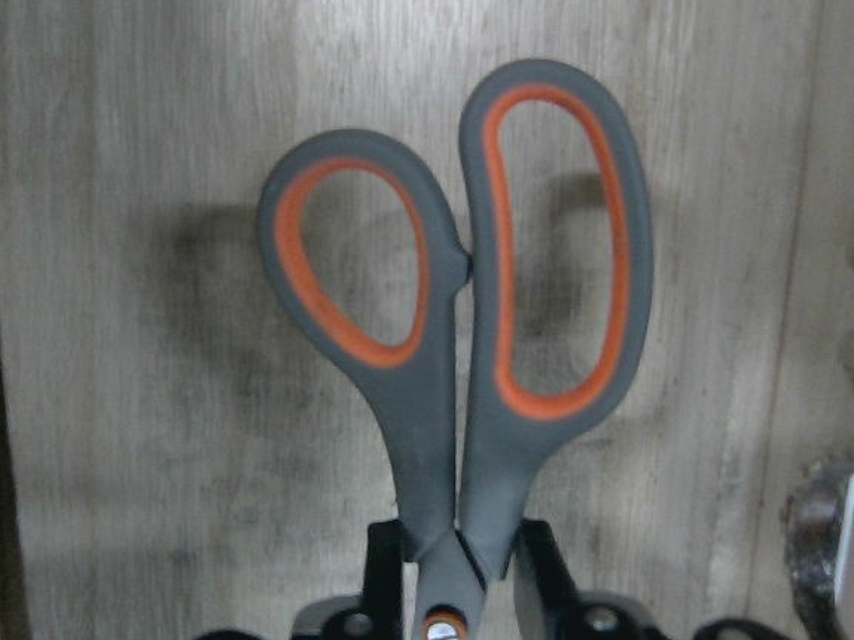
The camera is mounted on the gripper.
- In the wrist view, how should the gripper be shifted to sit in line with the scissors in centimeters?
= right by 1.0, up by 3.9
